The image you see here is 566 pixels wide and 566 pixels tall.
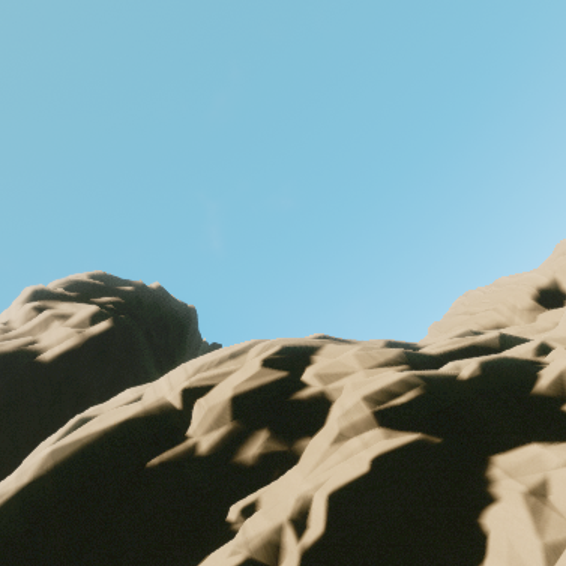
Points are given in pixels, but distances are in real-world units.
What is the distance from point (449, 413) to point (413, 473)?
1.76 metres

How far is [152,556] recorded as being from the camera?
1052cm

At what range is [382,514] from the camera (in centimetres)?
971

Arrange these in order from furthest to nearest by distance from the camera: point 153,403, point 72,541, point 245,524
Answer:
point 153,403 > point 72,541 > point 245,524

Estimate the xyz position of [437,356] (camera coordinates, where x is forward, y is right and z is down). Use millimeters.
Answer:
(14590, 4878, 2364)

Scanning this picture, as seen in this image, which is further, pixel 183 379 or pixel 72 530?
pixel 183 379

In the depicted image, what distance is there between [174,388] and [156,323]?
29.8 meters

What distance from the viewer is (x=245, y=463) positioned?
39.9 ft

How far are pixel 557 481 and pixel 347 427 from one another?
460 cm

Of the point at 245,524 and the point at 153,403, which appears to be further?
the point at 153,403

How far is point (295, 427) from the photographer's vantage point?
12.6 m

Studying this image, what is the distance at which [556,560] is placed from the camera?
7.79m

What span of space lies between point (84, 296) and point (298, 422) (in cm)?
3516

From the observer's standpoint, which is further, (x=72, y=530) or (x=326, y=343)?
(x=326, y=343)

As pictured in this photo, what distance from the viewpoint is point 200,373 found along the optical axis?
15129 millimetres

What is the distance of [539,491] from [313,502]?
15.1ft

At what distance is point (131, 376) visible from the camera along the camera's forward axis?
109ft

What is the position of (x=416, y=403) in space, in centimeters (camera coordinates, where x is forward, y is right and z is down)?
(1131, 328, 297)

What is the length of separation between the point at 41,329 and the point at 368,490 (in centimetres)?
3090

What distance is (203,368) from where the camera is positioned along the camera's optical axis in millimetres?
15257

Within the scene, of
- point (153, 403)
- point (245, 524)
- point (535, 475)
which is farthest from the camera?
point (153, 403)

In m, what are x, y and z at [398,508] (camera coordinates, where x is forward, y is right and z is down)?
(9.82, 2.50, 4.85)

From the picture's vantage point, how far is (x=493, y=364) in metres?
12.0
